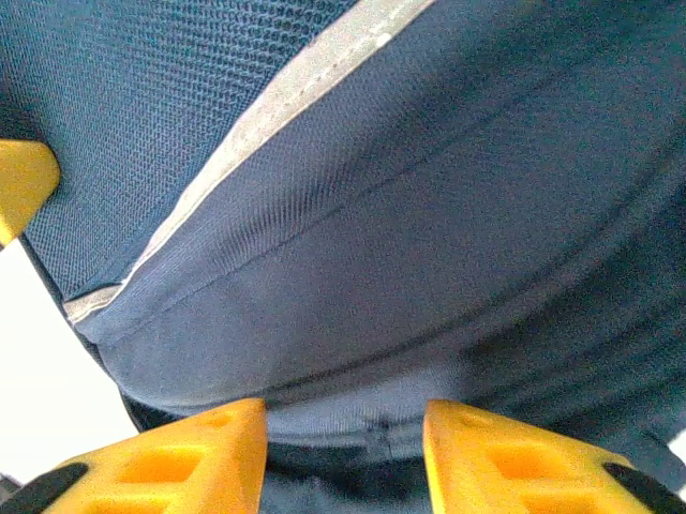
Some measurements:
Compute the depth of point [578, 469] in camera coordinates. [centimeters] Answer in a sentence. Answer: The estimated depth of point [578, 469] from the camera is 6.3 centimeters.
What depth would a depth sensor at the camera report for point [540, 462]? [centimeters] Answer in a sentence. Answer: From the viewpoint of this photo, point [540, 462] is 7.1 centimeters away.
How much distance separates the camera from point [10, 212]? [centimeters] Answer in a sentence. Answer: Point [10, 212] sits 13.3 centimeters from the camera.
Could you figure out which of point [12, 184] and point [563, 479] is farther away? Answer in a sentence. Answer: As for point [12, 184] and point [563, 479], the farther away is point [12, 184].
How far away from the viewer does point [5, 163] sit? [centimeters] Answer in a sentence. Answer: The range from the camera to point [5, 163] is 13.1 centimeters.
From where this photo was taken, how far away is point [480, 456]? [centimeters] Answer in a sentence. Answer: Judging by eye, point [480, 456] is 6.7 centimeters from the camera.
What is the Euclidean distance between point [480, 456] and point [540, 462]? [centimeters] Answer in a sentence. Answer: From point [480, 456] to point [540, 462] it is 1.3 centimeters.
